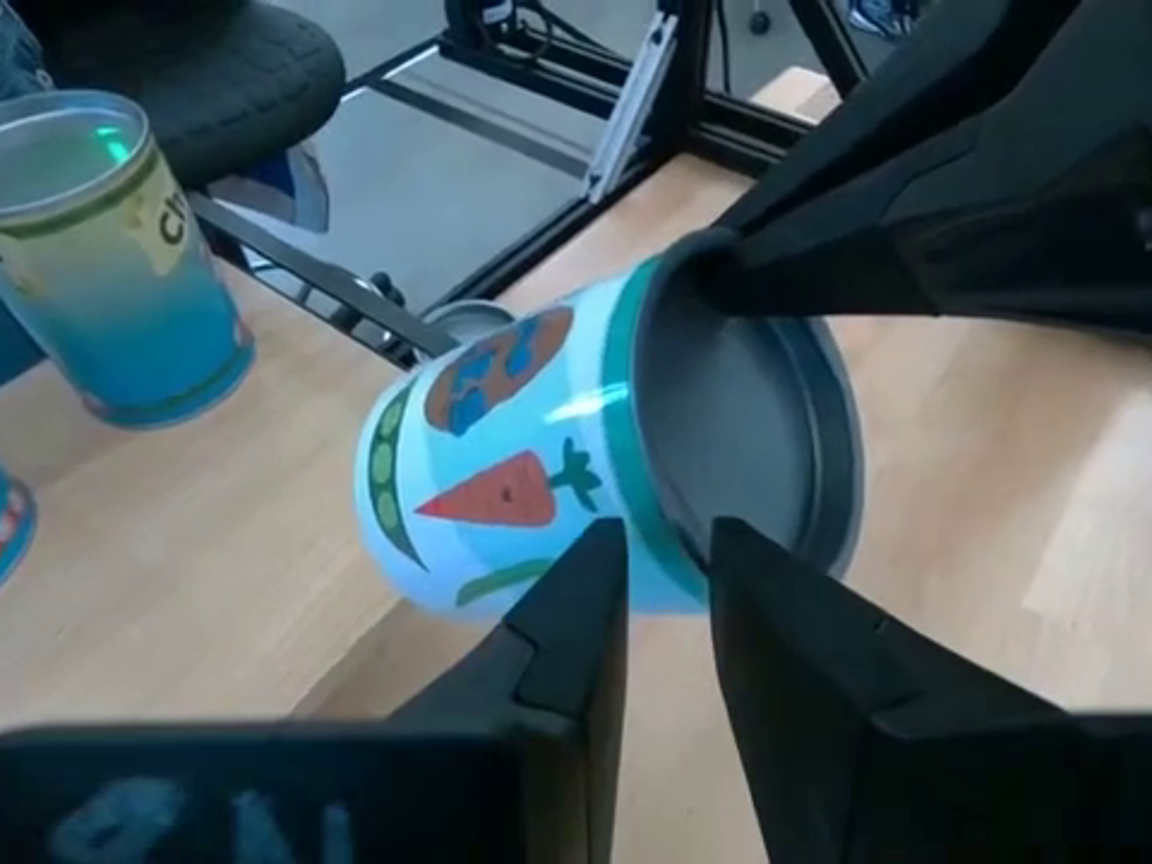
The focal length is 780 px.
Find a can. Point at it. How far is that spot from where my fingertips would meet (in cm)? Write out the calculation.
Where the fingertips would meet: at (674, 559), depth ≈ 10.9 cm
Can: at (39, 178), depth ≈ 24.0 cm
Ahead = object depth - fingertip depth = 24.0 - 10.9 = 13.1 cm
Right of the fingertips ≈ -18.6 cm
Down from the fingertips ≈ -9.7 cm
Straight-line distance = √(ahead² + right² + down²) = √(13.1² + (-18.6)² + (-9.7)²) = 24.7 cm
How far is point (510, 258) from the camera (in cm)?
58.0
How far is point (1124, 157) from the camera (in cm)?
8.6
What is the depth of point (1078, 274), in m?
0.113
